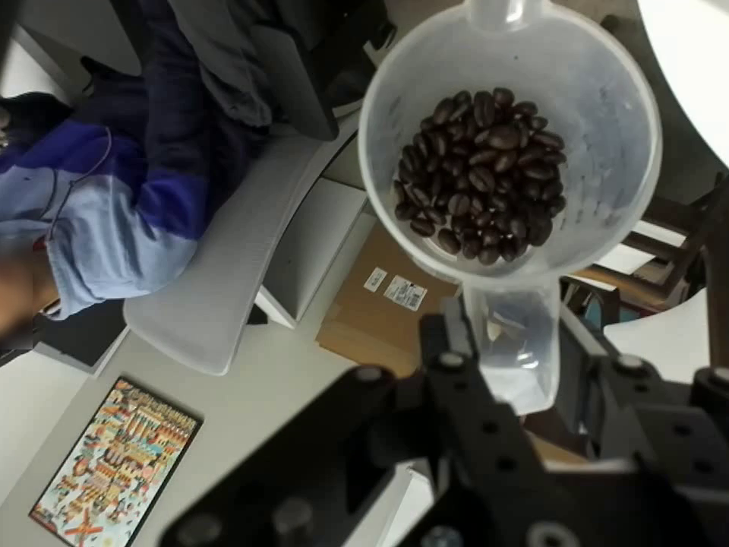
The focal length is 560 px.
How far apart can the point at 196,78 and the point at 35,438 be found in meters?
2.896

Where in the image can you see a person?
(102,205)

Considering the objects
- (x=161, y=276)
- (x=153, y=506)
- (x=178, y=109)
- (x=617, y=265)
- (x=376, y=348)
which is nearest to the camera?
(x=178, y=109)

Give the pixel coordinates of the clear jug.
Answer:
(598, 151)

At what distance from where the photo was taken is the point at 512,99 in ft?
0.567

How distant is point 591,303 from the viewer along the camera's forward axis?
1629 mm

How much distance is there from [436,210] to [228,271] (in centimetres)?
98.1

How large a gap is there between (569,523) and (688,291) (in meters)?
1.286

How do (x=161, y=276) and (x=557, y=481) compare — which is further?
(x=161, y=276)

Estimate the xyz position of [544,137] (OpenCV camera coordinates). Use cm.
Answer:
(5.6, -4.2, 17.0)

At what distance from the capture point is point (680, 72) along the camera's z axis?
438 millimetres

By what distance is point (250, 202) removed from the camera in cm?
107.5

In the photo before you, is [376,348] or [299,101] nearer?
[299,101]

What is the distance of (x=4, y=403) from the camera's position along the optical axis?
2822 mm

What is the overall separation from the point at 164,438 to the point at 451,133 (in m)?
3.079

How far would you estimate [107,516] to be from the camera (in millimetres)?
2883

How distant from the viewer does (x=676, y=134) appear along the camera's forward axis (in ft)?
5.035

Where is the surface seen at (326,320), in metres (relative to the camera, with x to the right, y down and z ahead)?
(-0.177, 0.222, 2.623)

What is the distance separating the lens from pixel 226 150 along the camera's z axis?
0.999 metres

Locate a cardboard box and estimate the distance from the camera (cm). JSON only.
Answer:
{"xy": [383, 295], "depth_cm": 258.3}
